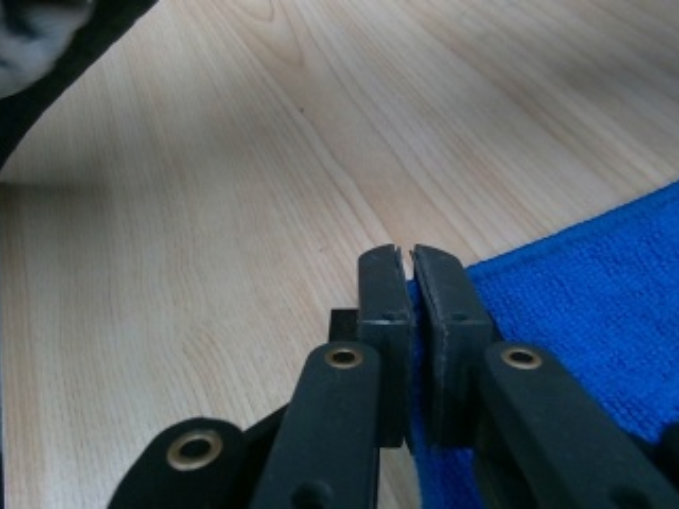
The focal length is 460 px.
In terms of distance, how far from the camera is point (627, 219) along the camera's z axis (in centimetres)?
13.1

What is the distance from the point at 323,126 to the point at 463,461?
0.126 m

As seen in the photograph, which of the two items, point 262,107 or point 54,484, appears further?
point 262,107

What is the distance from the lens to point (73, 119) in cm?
19.9

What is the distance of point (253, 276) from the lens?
14.2 centimetres

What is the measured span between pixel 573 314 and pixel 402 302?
4.5 cm

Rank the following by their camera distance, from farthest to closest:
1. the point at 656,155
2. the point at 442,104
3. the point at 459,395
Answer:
the point at 442,104, the point at 656,155, the point at 459,395

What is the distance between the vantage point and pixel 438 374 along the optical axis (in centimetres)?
7.5

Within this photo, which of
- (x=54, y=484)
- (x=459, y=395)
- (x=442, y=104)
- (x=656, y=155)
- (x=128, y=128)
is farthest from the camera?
(x=128, y=128)

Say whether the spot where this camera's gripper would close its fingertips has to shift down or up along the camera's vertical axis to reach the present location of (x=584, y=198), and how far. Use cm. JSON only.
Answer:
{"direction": "up", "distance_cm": 2.4}

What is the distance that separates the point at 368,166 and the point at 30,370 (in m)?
0.120

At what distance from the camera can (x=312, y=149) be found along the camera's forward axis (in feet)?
0.547

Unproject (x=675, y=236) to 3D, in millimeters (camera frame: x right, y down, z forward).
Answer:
(96, -5, 125)

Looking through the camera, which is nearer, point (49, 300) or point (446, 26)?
point (49, 300)

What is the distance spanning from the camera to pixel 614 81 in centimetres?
16.1

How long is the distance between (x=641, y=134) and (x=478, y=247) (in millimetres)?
71

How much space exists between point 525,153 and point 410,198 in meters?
0.042

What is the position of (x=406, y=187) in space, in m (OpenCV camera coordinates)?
(0.022, -0.022, 0.150)

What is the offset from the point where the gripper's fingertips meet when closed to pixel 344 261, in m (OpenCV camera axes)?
(-0.013, -0.004, 0.028)

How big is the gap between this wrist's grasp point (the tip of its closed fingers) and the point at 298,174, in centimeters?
6.7

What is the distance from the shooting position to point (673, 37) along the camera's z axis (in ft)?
0.552

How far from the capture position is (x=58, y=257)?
0.159 m

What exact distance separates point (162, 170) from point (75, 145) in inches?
1.79

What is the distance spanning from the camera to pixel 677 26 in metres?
0.171

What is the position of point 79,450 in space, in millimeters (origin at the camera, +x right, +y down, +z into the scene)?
(-67, 51, 122)

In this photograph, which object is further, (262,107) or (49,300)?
(262,107)

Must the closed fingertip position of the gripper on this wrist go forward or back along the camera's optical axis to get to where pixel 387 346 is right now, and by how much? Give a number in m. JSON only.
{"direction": "back", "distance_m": 0.036}
